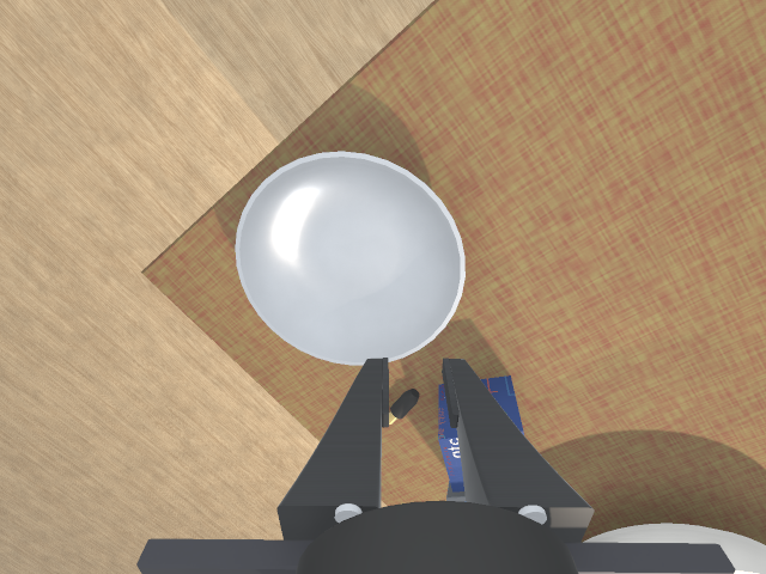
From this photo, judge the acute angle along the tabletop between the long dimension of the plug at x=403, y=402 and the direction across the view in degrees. 57
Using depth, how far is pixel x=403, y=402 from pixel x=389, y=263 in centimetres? 12.2
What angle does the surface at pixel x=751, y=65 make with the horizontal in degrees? 0
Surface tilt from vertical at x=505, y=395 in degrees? 0
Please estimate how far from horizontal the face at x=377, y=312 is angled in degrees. 30
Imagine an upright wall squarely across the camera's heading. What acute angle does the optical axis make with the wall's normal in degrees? 62
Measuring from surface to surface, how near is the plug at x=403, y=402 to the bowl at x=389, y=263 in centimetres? 5.9
